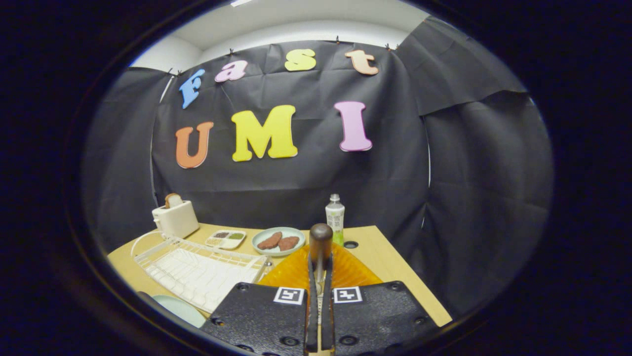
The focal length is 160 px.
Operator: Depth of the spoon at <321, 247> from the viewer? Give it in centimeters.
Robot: Approx. 9.9 cm
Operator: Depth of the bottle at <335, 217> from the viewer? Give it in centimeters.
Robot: Approx. 48.6 cm
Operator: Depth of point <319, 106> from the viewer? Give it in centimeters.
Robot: Approx. 76.8 cm
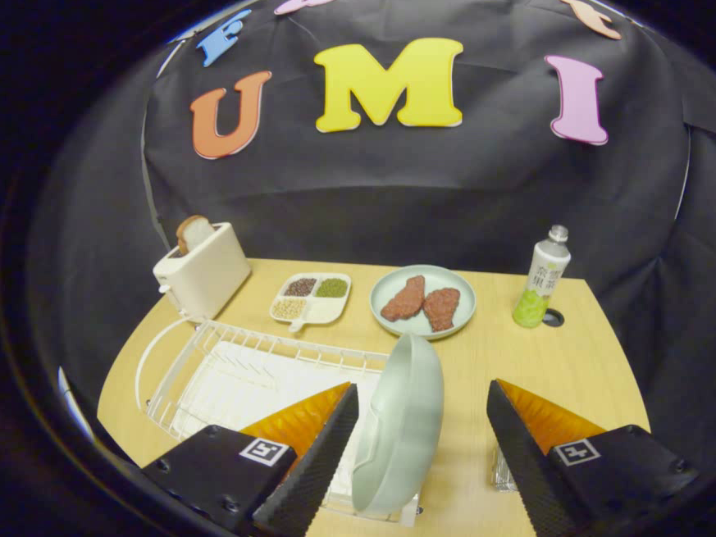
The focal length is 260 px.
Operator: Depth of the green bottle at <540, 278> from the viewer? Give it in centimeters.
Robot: Approx. 34.4 cm
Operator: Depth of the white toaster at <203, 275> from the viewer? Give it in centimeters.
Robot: Approx. 51.2 cm
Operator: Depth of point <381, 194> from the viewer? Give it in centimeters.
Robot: Approx. 65.9 cm
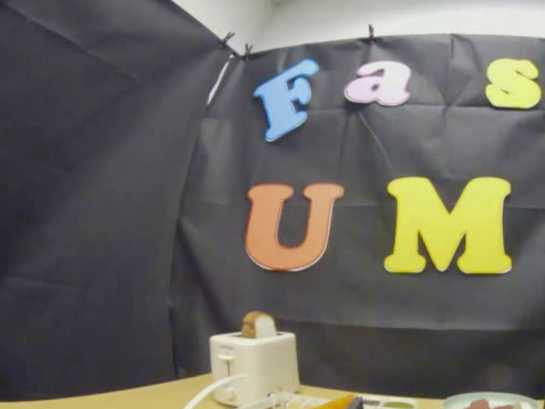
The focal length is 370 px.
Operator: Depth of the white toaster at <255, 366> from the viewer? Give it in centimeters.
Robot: Approx. 65.5 cm
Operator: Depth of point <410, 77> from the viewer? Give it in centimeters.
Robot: Approx. 119.3 cm
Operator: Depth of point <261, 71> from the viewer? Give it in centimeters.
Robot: Approx. 149.1 cm
